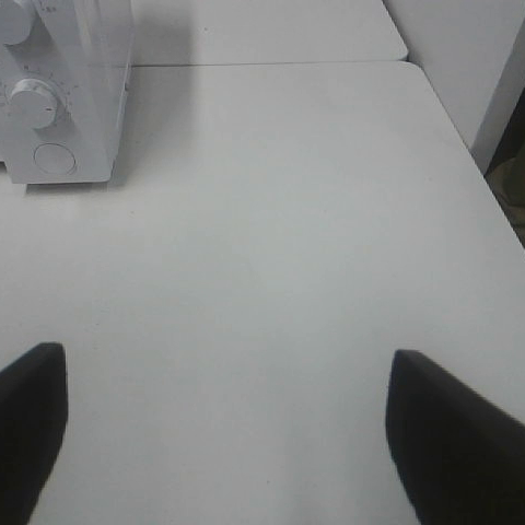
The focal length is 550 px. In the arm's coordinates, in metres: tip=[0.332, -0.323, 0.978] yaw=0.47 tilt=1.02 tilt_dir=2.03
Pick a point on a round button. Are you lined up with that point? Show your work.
Round button: at (53, 159)
Spot straight below the gripper: below the image
Error right in the image ≈ -0.150 m
Error up in the image ≈ 0.315 m
Image right, in the arm's axes = (cos(yaw), sin(yaw)) = (cos(0.47), sin(0.47)) = (0.892, 0.453)
Image up, in the arm's axes = (-sin(yaw), cos(yaw)) = (-0.453, 0.892)
Move = error right × image right + error up × image up = -0.150 × (0.892, 0.453) + 0.315 × (-0.453, 0.892) = (-0.276, 0.213) m
Goal = tip + move = (0.332, -0.323) + (-0.276, 0.213) = (0.056, -0.110) m
Distance to move = √((-0.276)² + 0.213²) = 0.349 m
Lined up (within 0.02 m)? 0.349 ≥ 0.02, so no
